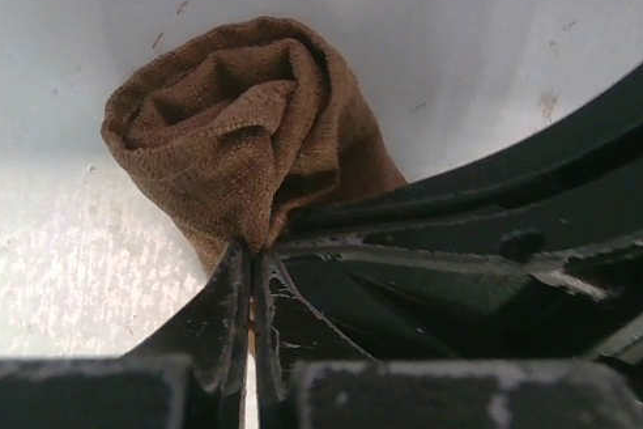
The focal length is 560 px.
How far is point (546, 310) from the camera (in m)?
0.126
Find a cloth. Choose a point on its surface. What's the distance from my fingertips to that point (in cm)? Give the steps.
Where the fingertips would meet: pixel (255, 259), depth ≈ 14.9 cm
Cloth: pixel (241, 134), depth ≈ 13.4 cm
Forward = object depth - fingertip depth = 13.4 - 14.9 = -1.5 cm
Right of the fingertips ≈ -0.3 cm
Down from the fingertips ≈ -3.2 cm
Distance = √(forward² + right² + down²) = √((-1.5)² + (-0.3)² + (-3.2)²) = 3.5 cm
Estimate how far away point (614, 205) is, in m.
0.107
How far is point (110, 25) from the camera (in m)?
0.149
